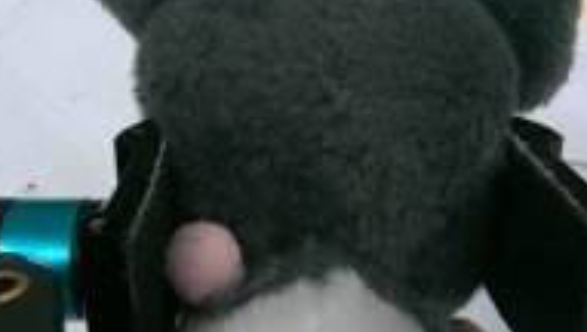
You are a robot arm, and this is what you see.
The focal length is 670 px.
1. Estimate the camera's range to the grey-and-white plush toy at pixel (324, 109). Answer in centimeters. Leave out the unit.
8.3
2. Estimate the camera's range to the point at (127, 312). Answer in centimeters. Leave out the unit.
7.4
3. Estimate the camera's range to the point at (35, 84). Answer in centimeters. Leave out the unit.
37.6
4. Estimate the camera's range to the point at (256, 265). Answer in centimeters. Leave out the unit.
8.5
